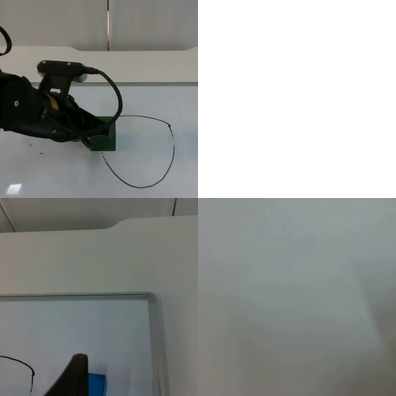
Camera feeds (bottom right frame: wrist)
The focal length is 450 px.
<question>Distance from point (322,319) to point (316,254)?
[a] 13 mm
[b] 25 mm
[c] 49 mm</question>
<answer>b</answer>
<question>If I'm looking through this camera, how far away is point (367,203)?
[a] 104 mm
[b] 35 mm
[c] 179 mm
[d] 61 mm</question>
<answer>c</answer>
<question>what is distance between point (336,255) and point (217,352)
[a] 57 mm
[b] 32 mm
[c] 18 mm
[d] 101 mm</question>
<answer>a</answer>
